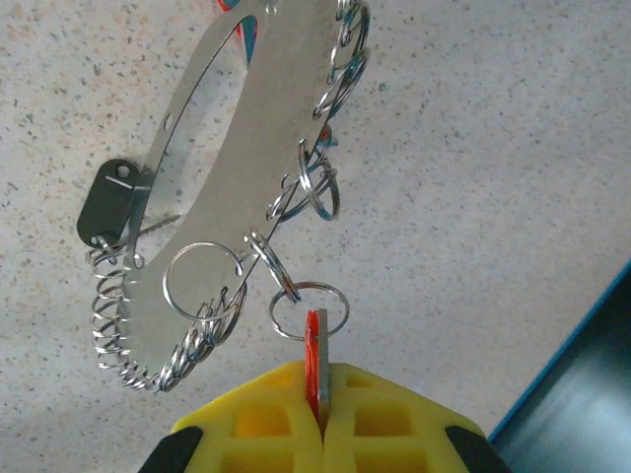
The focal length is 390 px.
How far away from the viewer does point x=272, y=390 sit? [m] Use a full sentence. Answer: Measured from the camera, point x=272, y=390 is 0.076 metres away.
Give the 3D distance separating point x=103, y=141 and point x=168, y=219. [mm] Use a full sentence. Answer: The straight-line distance between point x=103, y=141 and point x=168, y=219 is 53 millimetres.
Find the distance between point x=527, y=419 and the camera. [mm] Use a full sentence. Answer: Looking through the camera, point x=527, y=419 is about 556 millimetres away.
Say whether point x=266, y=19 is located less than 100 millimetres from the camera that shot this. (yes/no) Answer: no
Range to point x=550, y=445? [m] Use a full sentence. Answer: In this image, the depth of point x=550, y=445 is roughly 0.528 metres.
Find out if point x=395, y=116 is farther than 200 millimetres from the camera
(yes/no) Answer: yes
